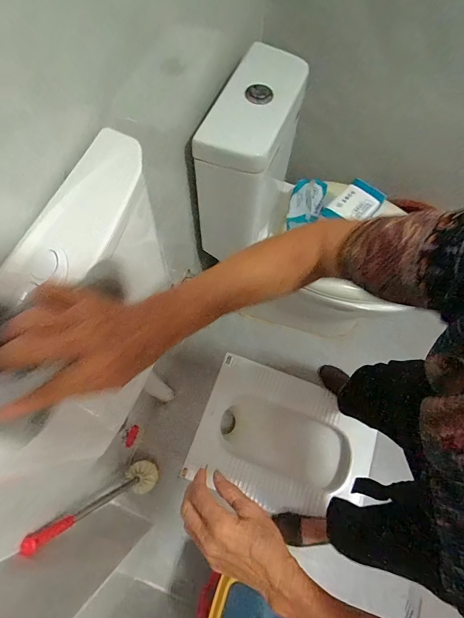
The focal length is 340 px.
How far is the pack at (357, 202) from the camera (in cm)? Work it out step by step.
Edge pixels: (326, 218), (363, 181)
Real size ≈ 12.8 cm
Size in pixels = √((363 − 326)² + (218 − 181)²) = 52 px
Depth = focal length × real size / size in pixels = 340 × 12.8 / 52 = 83.7 cm
